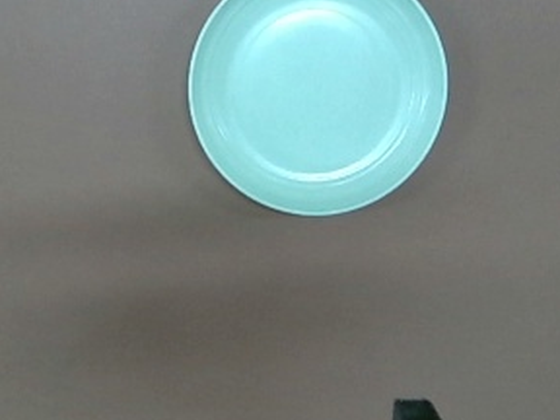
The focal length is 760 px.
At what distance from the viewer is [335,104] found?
594mm

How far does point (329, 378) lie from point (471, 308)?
132mm

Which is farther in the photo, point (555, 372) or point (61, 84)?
point (555, 372)

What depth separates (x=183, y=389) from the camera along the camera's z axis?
0.64m

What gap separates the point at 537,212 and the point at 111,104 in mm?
357

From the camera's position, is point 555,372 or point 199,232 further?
point 555,372

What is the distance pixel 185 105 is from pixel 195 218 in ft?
0.30

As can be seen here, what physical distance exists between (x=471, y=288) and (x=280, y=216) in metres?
0.17

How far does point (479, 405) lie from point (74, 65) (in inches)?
17.33

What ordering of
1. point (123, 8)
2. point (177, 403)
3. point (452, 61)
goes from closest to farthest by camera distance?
1. point (123, 8)
2. point (452, 61)
3. point (177, 403)

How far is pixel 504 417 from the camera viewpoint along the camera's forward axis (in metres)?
0.68

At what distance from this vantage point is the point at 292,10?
57.2 cm

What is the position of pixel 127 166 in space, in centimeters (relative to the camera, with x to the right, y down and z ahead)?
(-12.2, -3.5, 59.4)

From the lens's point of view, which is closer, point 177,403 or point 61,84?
point 61,84

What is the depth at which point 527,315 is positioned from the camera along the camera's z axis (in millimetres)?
658

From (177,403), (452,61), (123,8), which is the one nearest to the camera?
(123,8)

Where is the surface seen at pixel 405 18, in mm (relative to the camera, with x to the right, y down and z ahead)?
(95, -147, 572)

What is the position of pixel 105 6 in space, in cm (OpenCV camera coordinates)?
(-13.5, -15.7, 56.4)

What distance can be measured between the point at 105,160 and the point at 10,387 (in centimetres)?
20.9

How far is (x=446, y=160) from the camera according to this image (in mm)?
620

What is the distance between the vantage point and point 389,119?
1.965 feet

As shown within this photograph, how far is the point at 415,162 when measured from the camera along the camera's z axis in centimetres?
59.2

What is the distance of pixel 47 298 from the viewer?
0.61m
